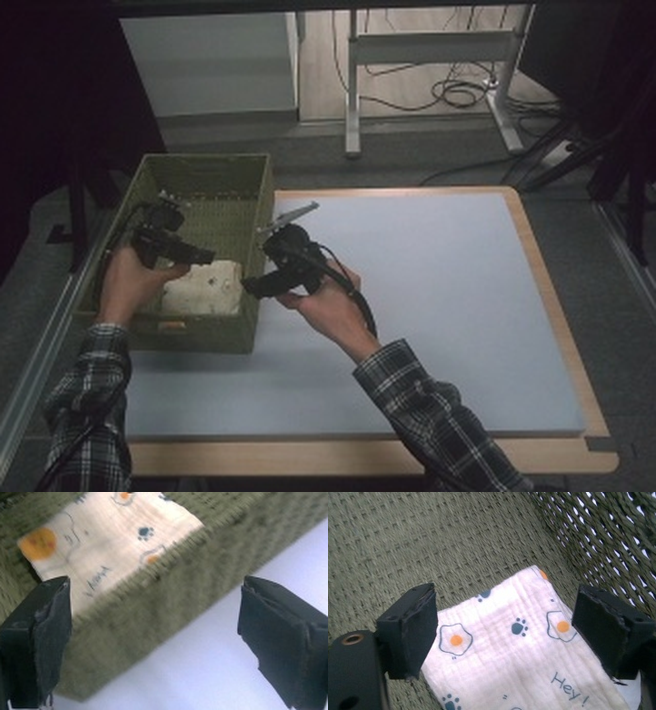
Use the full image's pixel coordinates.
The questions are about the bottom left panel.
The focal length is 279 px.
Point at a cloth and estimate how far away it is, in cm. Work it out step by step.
Position in the image: (106, 541)
Endpoints: (45, 579), (164, 494)
Apparent size = √((164 − 45)² + (579 − 494)²) = 146 px
True size ≈ 14.1 cm
Depth = focal length × true size / apparent size = 279 × 14.1 / 146 = 26.9 cm
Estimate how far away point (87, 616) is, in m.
0.13
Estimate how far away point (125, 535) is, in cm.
26.8
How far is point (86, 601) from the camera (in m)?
0.24
